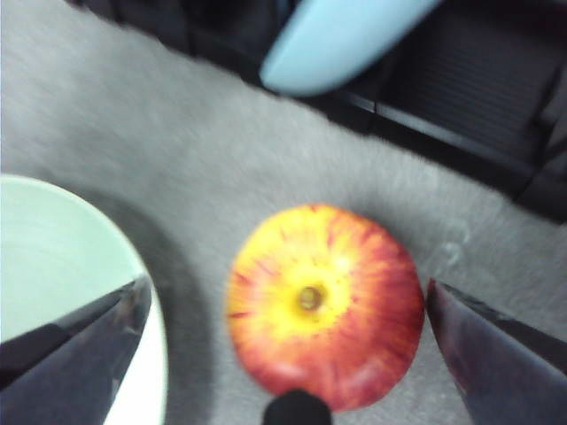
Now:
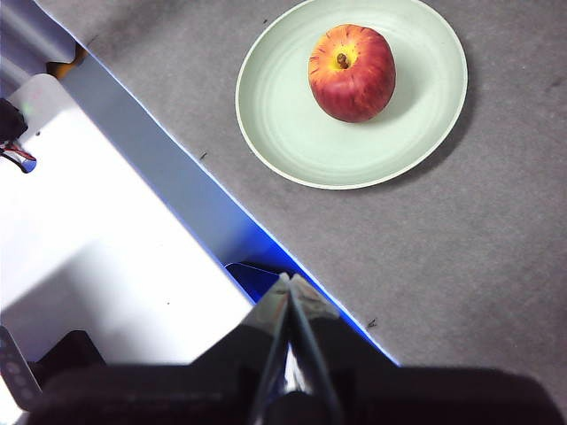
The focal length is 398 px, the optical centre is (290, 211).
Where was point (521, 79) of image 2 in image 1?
hidden
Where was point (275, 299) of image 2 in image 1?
on the gripper
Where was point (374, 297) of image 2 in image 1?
out of view
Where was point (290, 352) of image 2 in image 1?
moved
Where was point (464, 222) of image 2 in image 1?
out of view
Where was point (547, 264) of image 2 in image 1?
out of view
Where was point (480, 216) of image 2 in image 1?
out of view
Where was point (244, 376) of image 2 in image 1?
on the gripper
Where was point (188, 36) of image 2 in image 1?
out of view
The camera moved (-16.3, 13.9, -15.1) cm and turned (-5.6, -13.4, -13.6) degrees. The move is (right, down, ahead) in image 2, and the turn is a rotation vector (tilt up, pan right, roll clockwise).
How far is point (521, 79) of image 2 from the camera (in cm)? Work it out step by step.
Same point in image 1: hidden, so can't triangulate
Depth ≈ 33.9 cm
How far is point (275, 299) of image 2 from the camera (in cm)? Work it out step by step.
Same point in image 1: it moves with the camera, so can't triangulate
Depth ≈ 11.2 cm
